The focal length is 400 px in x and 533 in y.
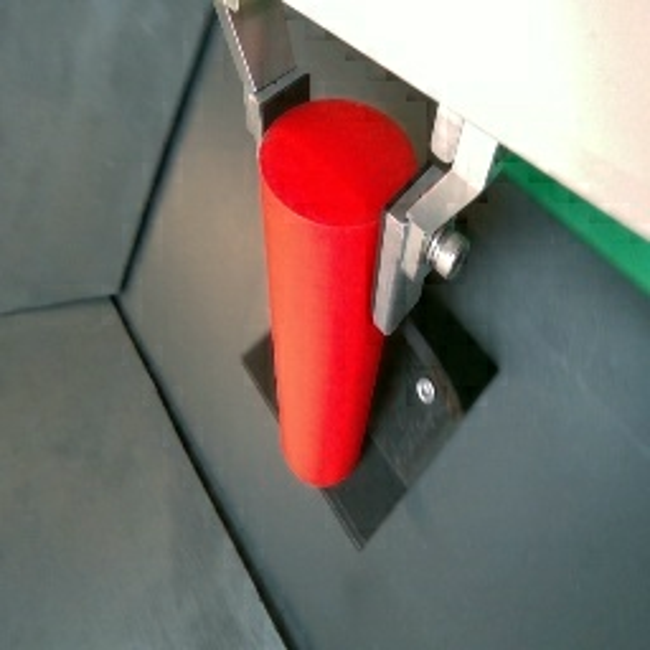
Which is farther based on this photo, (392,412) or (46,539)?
(46,539)

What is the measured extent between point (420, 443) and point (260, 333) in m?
0.137

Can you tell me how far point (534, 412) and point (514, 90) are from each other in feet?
0.562

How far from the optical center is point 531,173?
15.6cm

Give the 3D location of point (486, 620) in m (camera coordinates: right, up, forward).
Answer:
(0.098, -0.129, 0.227)

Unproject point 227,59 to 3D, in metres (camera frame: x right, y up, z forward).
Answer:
(-0.070, 0.155, 0.307)

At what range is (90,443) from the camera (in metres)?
0.361

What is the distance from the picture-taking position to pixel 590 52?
5.9cm

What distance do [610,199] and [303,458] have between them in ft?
0.557

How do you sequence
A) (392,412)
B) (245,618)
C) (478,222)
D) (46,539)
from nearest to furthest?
(478,222)
(392,412)
(245,618)
(46,539)

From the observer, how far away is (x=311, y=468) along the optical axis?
0.216m

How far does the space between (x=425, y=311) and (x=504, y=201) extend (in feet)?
0.202

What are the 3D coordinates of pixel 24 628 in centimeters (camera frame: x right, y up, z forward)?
(-23.2, -18.0, 31.1)

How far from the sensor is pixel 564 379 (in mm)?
198

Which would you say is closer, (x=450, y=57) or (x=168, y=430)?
(x=450, y=57)

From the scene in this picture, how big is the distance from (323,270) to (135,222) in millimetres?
313

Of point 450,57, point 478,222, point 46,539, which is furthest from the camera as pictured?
point 46,539

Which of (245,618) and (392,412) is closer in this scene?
(392,412)

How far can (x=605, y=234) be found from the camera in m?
0.144

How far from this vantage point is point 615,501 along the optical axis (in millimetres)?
189

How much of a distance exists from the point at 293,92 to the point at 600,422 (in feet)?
0.599

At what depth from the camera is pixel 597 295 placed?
187 millimetres

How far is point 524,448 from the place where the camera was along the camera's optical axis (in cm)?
21.0
